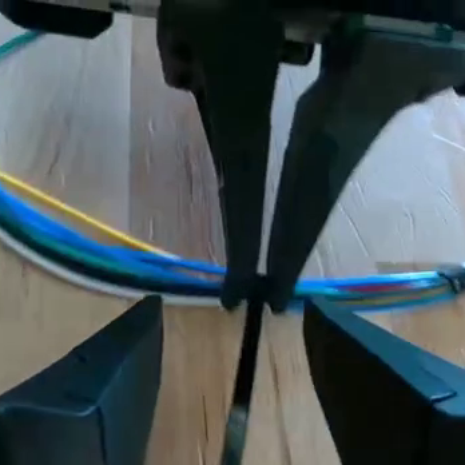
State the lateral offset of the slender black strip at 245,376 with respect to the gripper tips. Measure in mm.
right: 4 millimeters
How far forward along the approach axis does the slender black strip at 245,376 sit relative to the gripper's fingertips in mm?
8 millimeters
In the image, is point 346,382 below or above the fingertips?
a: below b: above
a
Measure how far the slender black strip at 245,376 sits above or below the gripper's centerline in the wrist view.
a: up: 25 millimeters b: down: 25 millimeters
b
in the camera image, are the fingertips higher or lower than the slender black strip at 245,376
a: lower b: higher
b
